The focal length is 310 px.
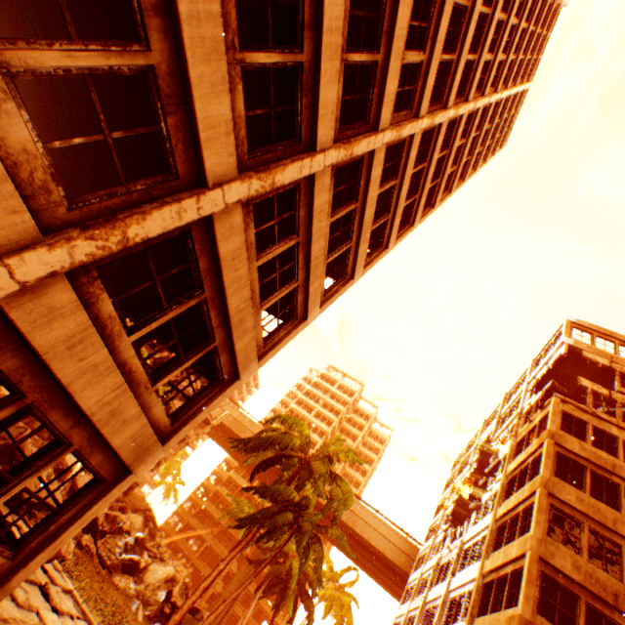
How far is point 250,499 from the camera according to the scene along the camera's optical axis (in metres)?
54.5

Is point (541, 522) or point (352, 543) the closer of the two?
point (541, 522)

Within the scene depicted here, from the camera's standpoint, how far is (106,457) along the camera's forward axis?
230 inches

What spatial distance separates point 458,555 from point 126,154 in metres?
27.5

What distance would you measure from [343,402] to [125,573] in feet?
189

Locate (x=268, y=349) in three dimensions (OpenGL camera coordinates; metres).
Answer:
(-1.30, -1.07, -9.14)

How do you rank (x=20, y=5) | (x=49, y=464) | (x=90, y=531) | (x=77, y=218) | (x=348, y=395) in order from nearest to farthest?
(x=77, y=218)
(x=49, y=464)
(x=20, y=5)
(x=90, y=531)
(x=348, y=395)

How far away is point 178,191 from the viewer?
477 centimetres

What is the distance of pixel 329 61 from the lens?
6055 millimetres

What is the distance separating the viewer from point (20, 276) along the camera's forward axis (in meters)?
3.46

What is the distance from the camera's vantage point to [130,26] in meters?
4.59

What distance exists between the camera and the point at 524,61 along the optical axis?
69.1 feet

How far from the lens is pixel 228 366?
7844 millimetres

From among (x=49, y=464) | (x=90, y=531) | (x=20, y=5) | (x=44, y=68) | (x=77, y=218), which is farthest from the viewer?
(x=90, y=531)

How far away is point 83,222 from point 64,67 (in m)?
1.58

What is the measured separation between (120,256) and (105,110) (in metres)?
3.73

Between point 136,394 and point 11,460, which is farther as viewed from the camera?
point 11,460

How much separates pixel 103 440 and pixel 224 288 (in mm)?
3494

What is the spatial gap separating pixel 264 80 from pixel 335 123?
1843 mm

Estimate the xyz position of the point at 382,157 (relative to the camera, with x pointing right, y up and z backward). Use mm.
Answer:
(2159, 4787, -9664)

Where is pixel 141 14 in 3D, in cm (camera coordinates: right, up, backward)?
(-194, 337, -353)

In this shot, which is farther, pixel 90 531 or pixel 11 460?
pixel 90 531

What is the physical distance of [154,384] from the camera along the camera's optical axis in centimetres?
609
